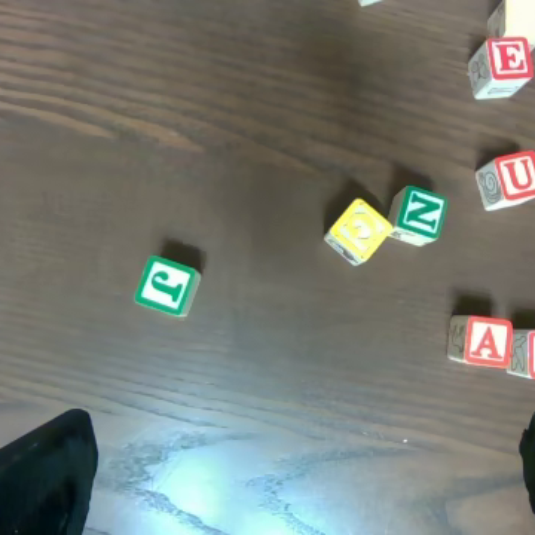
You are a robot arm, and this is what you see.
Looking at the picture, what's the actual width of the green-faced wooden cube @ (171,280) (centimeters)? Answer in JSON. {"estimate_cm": 3.3}
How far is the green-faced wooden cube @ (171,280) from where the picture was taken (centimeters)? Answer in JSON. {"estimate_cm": 29.0}
